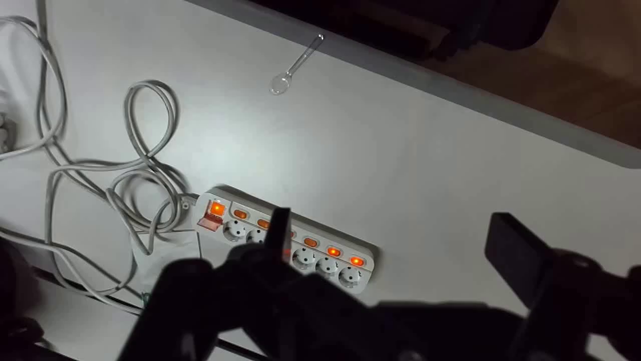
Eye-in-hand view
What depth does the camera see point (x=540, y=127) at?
23.1 inches

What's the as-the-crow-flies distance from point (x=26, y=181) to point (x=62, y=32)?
10.9 inches

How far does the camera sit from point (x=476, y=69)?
58.6 inches

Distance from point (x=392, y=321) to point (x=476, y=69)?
63.4 inches

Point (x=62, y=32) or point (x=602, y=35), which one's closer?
Point (x=62, y=32)

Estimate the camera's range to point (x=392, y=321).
3.1 inches

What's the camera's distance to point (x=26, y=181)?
26.4 inches

